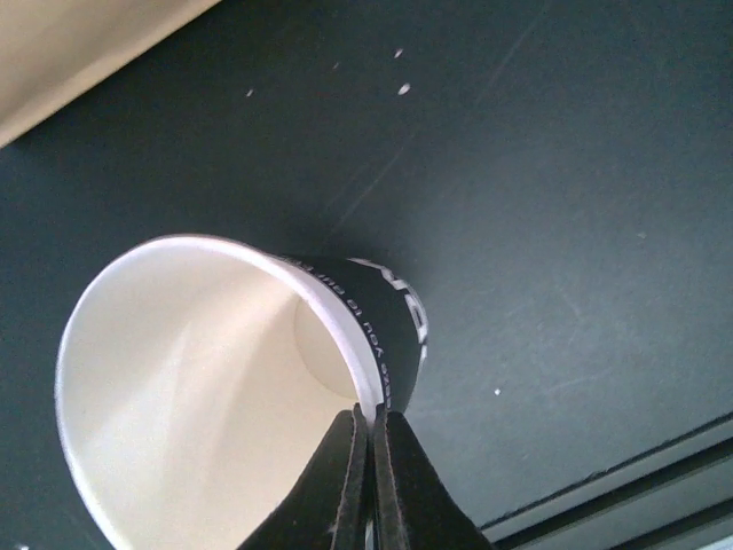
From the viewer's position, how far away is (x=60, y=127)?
0.809ft

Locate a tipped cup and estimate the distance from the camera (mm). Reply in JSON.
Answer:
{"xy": [206, 401], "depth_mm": 152}

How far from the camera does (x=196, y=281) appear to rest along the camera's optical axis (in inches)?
5.30

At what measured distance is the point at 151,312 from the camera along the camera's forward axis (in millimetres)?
130

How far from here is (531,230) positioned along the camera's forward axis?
224 mm

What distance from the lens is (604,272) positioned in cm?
22.3

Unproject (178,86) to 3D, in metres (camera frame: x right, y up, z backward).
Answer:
(-0.100, 0.102, -0.236)

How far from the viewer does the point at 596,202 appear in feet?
0.72

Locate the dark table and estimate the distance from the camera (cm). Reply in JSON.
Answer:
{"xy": [573, 229], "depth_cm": 22.2}

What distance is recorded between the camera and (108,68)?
231 mm

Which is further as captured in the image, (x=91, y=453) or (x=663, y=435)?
(x=663, y=435)

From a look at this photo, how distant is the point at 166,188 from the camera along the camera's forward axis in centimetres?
24.4

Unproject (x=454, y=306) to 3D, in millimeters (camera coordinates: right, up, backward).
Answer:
(45, -14, -234)

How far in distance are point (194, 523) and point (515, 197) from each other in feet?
0.63

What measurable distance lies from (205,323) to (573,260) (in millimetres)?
175

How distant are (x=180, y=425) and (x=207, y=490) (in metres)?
0.02

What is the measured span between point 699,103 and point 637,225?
0.200 ft

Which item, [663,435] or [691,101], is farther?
[663,435]

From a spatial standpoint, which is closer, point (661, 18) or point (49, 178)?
point (661, 18)
